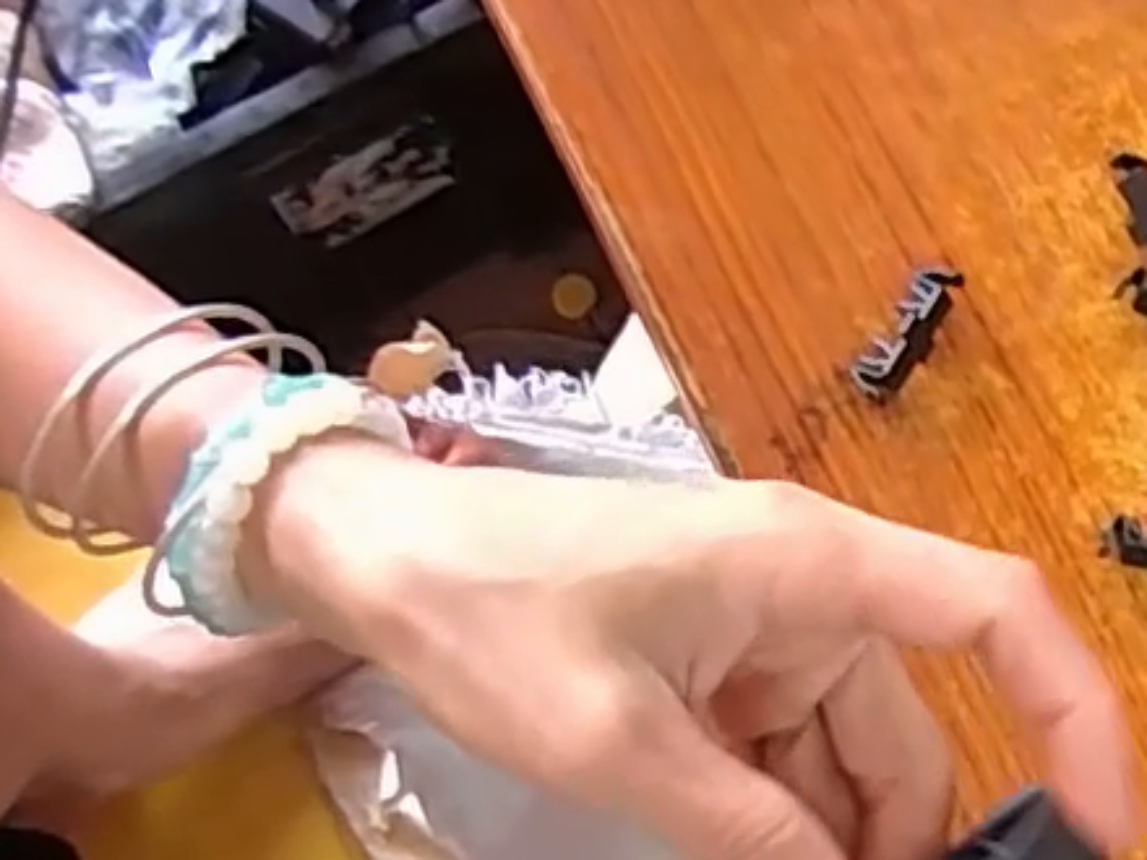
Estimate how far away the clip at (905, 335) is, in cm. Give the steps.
Endpoints: (956, 269), (864, 399)
Actual span ≈ 3.7 cm
Apparent span = √((956 - 864)² + (399 - 269)²) = 159 px
Focal length ≈ 1470 px
Distance from the camera = focal length · actual span / apparent span = 1470 · 3.7 / 159 = 34.2 cm
